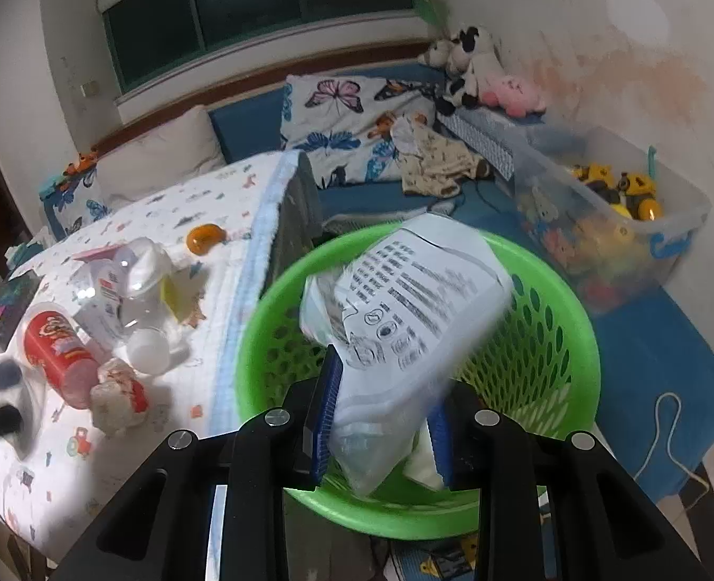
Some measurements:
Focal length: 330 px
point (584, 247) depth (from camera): 49.6cm
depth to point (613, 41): 41.0cm
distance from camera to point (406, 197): 94.4cm
